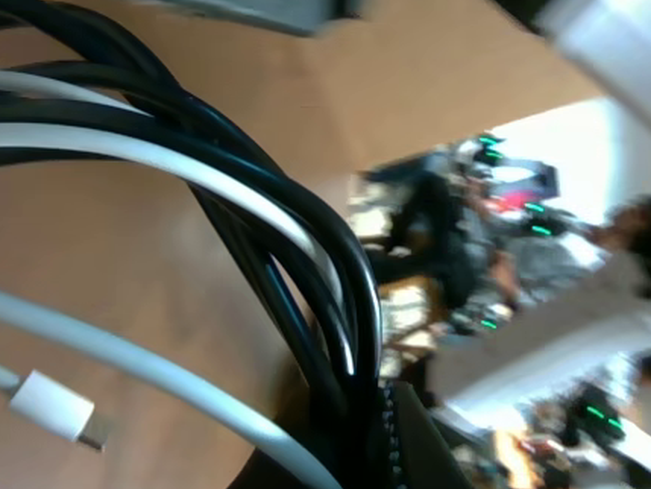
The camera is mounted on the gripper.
Looking through the camera, pixel 627,55 is about 8.7 inches away.
Between pixel 416,81 and pixel 100,187, the object deeper in the scene is pixel 416,81.
In this image, pixel 490,413 is behind pixel 416,419 by roughly 12.9 inches.
The z-distance from the camera to pixel 242,462 is 16.3 inches.
